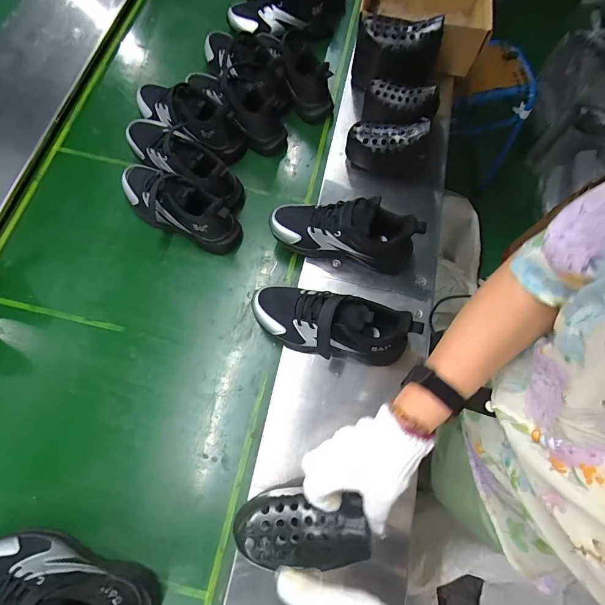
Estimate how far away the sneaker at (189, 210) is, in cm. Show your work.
Edge pixels: (120, 181), (242, 236)
Physical size across the line of sight ≈ 24.7 cm
Size in pixels = √((242 - 120)² + (236 - 181)²) = 134 px
Focal length ≈ 350 px
Depth = focal length × physical size / size in pixels = 350 × 24.7 / 134 = 64.5 cm
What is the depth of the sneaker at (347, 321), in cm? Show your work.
Edge pixels: (251, 302), (422, 334)
Physical size across the line of sight ≈ 27.1 cm
Size in pixels = √((422 - 251)² + (334 - 302)²) = 174 px
Depth = focal length × physical size / size in pixels = 350 × 27.1 / 174 = 54.5 cm
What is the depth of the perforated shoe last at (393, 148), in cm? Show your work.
Edge pixels: (345, 148), (429, 144)
Physical size across the line of sight ≈ 16.2 cm
Size in pixels = √((429 - 345)² + (148 - 144)²) = 84 px
Depth = focal length × physical size / size in pixels = 350 × 16.2 / 84 = 67.5 cm
